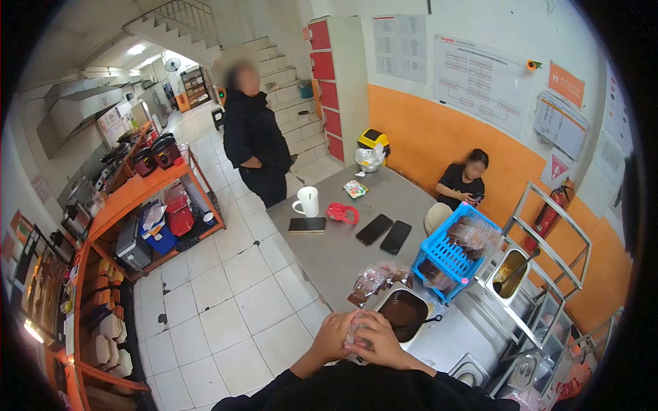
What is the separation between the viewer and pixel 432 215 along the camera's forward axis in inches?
32.89

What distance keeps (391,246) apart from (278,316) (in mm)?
1025

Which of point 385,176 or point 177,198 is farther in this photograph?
point 177,198

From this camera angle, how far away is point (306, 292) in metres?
1.48

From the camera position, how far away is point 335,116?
2.18 m

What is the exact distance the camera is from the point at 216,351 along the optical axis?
1.14 m

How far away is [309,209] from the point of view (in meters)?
0.95

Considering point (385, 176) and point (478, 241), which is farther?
point (385, 176)

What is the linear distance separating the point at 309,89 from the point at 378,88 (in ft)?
4.07

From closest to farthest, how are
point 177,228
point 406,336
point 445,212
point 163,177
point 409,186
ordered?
1. point 406,336
2. point 445,212
3. point 409,186
4. point 163,177
5. point 177,228

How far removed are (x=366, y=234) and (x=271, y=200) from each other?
0.89 meters

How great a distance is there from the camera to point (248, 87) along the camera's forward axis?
105.7cm

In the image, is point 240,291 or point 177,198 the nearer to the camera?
point 240,291

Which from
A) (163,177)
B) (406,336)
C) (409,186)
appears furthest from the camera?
(163,177)

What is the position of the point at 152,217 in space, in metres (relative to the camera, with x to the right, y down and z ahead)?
(-1.590, 0.125, 1.571)

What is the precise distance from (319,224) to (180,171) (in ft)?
4.34

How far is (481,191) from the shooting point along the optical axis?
1.37 metres

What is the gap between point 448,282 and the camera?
0.59 m

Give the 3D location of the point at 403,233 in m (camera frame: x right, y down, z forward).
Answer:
(0.367, 0.121, 0.837)

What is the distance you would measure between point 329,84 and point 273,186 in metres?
1.23

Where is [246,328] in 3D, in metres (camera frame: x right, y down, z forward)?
(-0.524, 0.917, 1.298)

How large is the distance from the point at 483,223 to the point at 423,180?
1459mm

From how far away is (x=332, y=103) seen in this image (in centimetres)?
204.5
